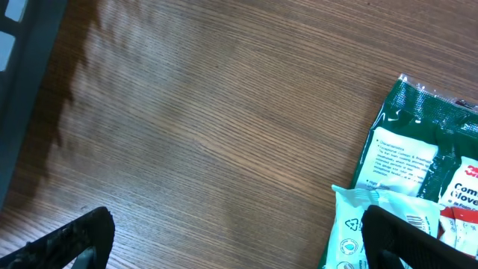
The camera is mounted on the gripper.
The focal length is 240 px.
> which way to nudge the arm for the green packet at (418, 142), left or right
right
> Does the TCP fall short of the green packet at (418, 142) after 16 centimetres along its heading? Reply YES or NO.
NO
